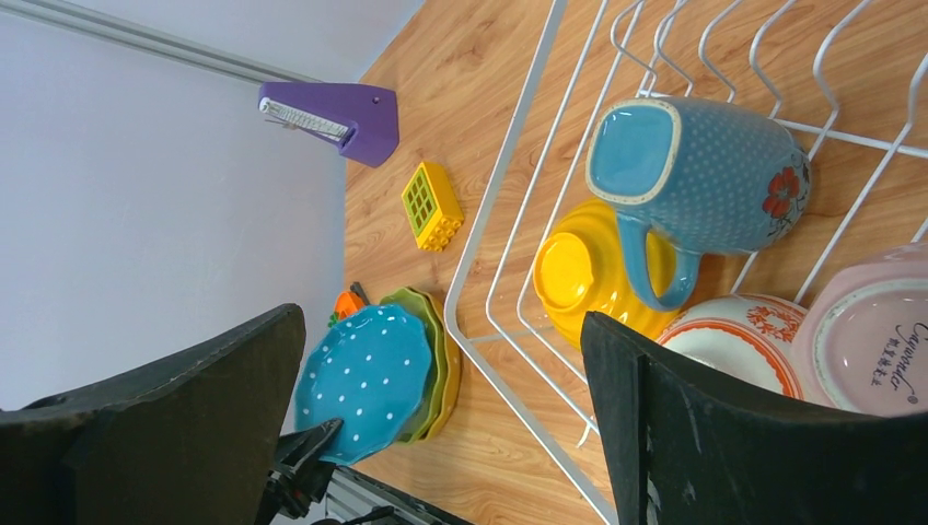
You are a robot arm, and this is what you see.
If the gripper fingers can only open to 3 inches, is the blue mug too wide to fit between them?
Yep
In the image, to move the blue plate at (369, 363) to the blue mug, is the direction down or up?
Up
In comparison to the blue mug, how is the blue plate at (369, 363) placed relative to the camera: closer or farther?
Farther
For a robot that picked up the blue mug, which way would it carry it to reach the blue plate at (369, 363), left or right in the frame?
Left
